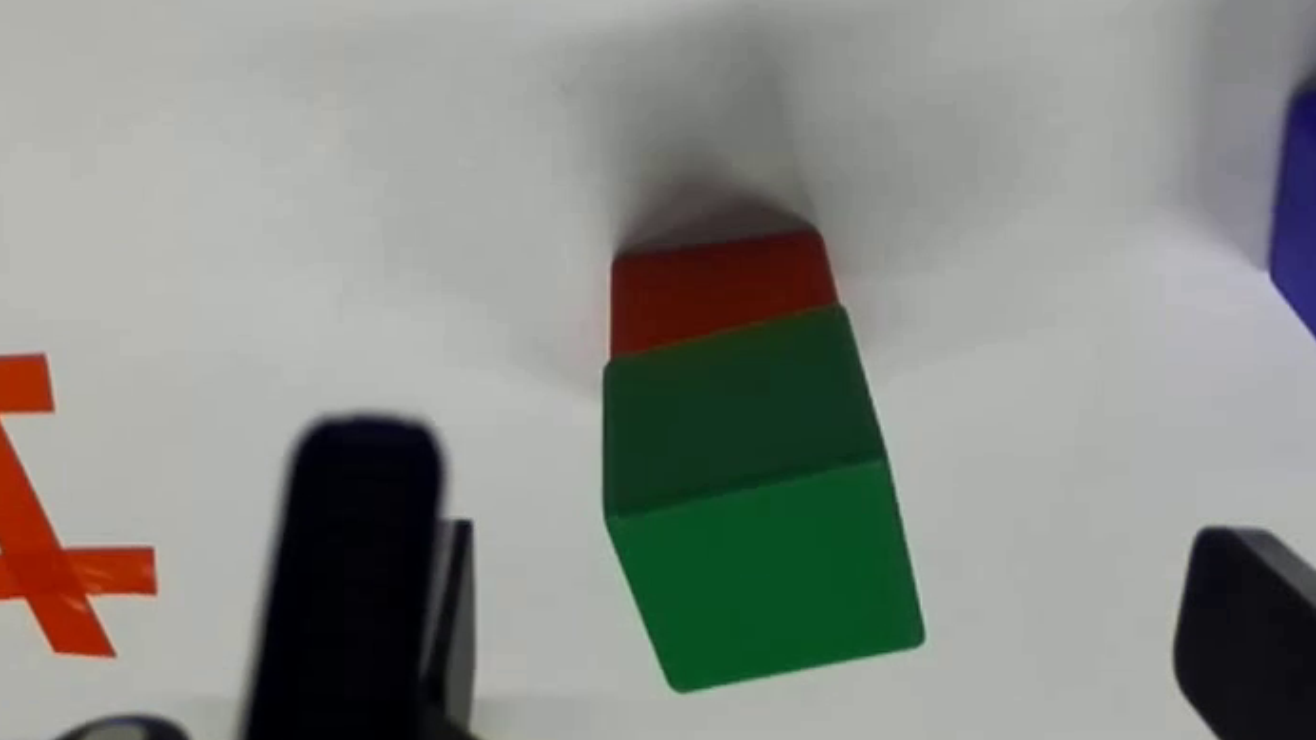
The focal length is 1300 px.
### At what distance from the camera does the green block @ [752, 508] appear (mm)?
Roughly 225 millimeters from the viewpoint.

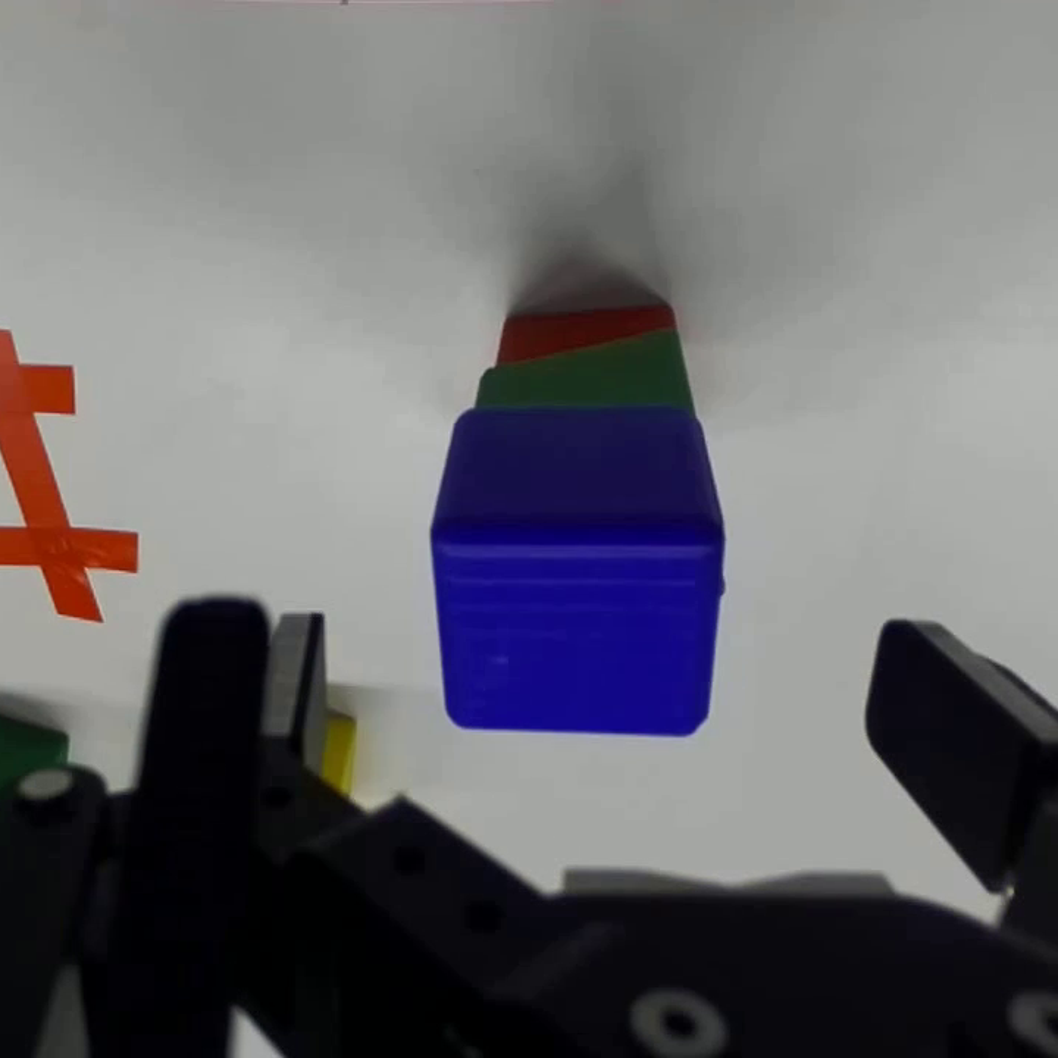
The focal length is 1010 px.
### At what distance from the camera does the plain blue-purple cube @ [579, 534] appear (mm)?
Roughly 172 millimeters from the viewpoint.

